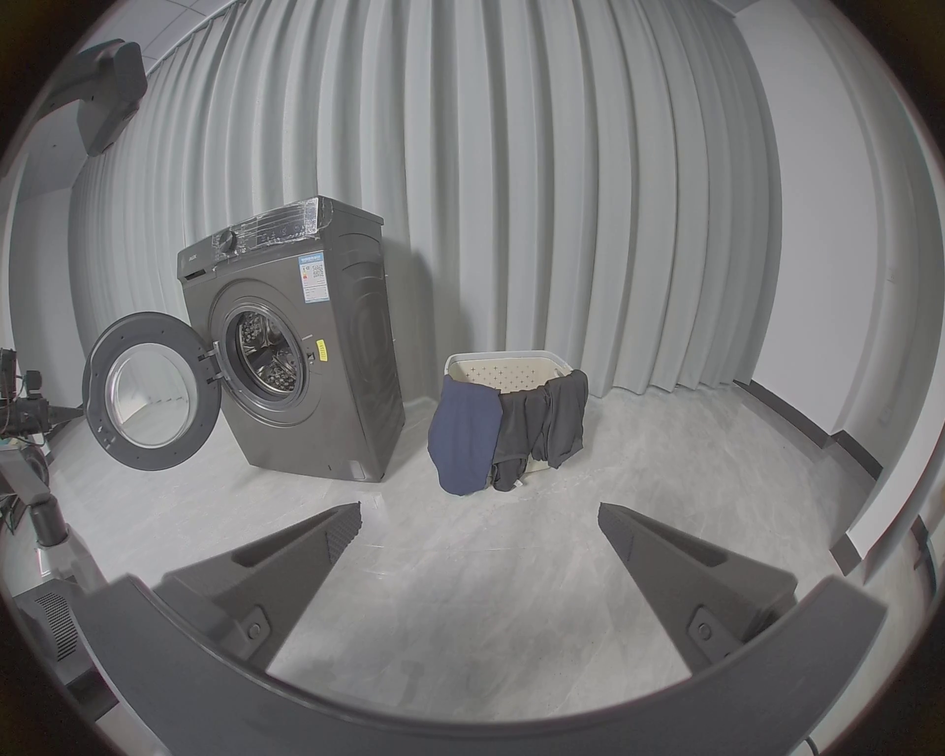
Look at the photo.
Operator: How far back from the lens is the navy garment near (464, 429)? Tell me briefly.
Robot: The camera is separated from the navy garment near (464, 429) by 67.1 centimeters.
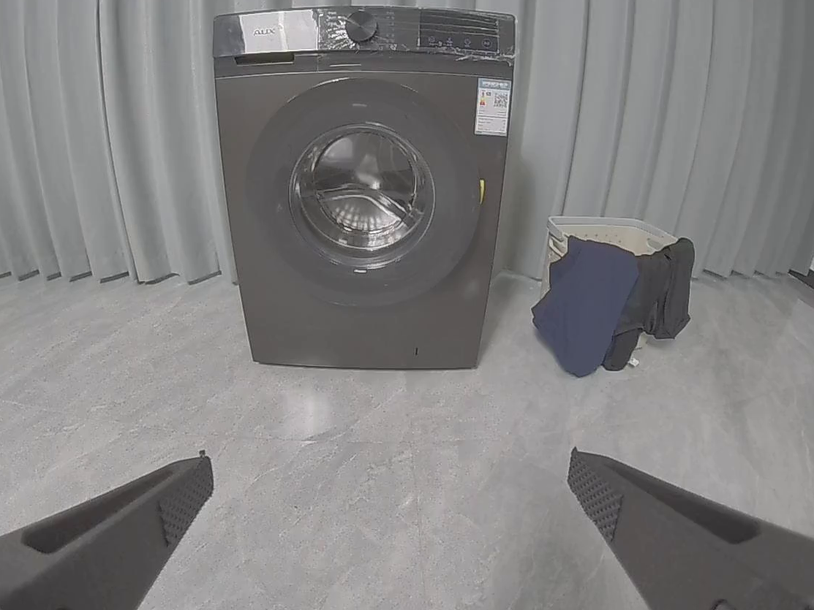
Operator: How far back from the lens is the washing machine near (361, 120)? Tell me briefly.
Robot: The camera is separated from the washing machine near (361, 120) by 70.6 centimeters.
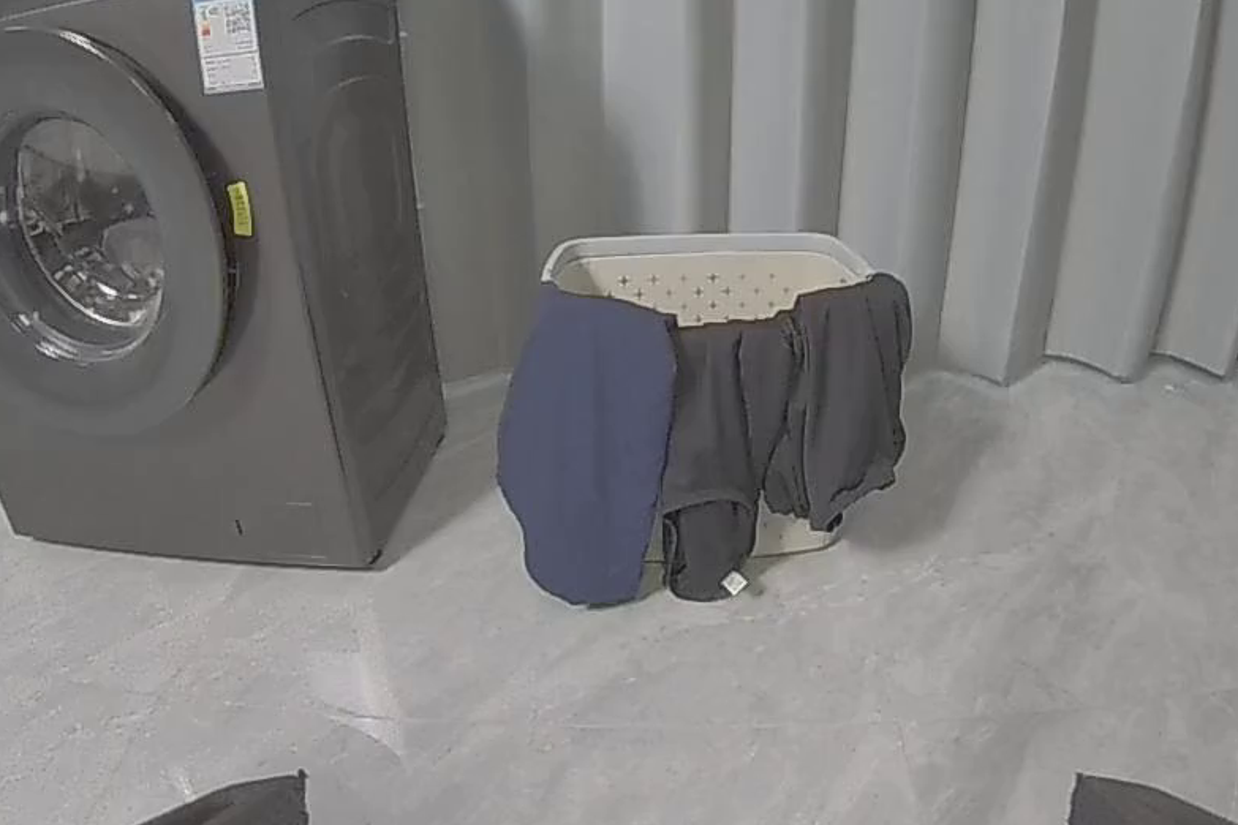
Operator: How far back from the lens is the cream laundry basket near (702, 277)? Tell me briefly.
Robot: The camera is separated from the cream laundry basket near (702, 277) by 110.5 centimeters.
